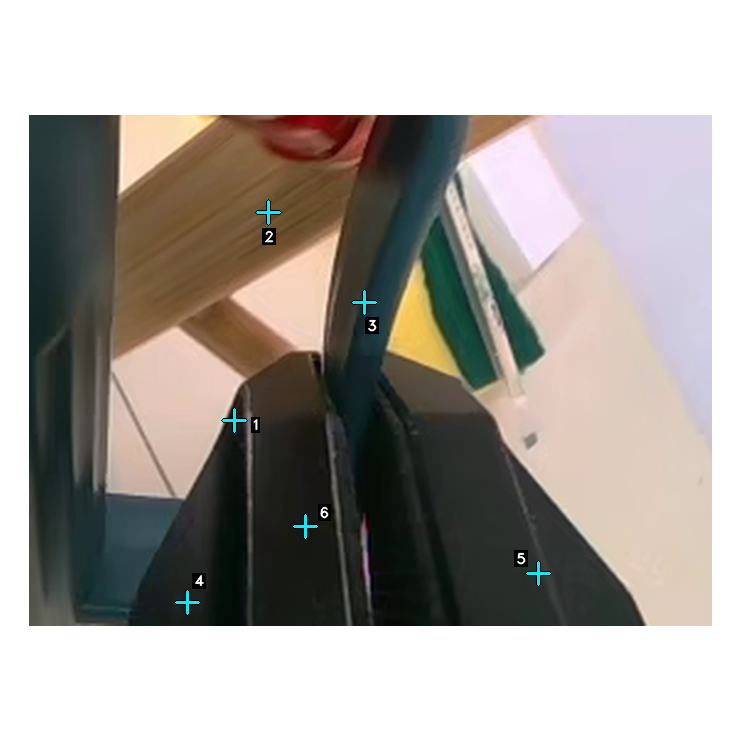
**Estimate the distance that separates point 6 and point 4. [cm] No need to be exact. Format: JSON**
{"estimate_cm": 1}

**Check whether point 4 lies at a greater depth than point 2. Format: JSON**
{"estimate": false}

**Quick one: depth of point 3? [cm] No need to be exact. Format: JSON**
{"estimate_cm": 8}

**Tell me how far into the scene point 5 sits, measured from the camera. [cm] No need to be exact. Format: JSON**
{"estimate_cm": 7}

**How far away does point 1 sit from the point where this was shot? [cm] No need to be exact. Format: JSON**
{"estimate_cm": 8}

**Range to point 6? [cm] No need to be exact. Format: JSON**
{"estimate_cm": 7}

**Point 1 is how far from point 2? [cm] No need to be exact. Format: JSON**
{"estimate_cm": 6}

